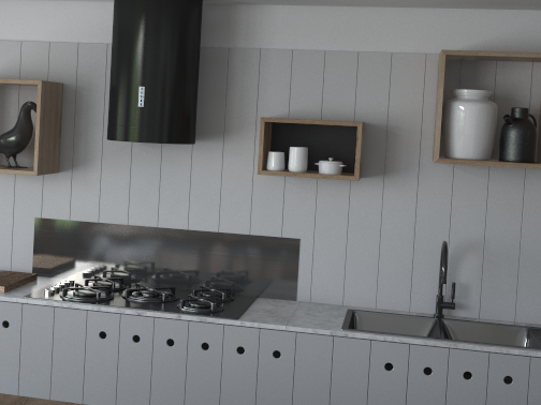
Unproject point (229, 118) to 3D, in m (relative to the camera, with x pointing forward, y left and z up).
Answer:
(4.56, 0.20, 0.41)

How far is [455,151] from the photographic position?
4.19 meters

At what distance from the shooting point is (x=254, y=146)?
455 cm

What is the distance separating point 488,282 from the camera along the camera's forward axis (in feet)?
14.6

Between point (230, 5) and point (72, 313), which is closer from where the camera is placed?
point (72, 313)

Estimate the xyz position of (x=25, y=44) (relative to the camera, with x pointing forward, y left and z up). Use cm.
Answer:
(467, 124, 80)

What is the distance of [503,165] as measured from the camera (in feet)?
13.5

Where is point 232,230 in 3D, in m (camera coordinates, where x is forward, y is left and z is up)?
(4.60, 0.19, -0.14)

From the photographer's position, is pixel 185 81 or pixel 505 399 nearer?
pixel 505 399

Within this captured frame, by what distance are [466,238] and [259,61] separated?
1255 mm

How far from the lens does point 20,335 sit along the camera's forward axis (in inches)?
165

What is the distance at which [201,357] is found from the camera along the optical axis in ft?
13.4

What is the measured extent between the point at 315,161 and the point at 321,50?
1.70 feet

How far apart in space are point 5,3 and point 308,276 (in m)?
2.05

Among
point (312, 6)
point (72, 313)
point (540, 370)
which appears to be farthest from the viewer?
point (312, 6)

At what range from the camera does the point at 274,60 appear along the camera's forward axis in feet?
14.8

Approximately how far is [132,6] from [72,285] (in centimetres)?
138

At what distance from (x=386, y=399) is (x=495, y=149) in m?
1.24

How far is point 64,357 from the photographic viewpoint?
4.16 metres

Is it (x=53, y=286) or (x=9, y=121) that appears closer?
(x=53, y=286)

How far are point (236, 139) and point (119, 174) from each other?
0.61 metres

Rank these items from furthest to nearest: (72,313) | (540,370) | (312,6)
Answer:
(312,6)
(72,313)
(540,370)

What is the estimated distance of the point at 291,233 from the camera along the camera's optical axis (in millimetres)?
4559
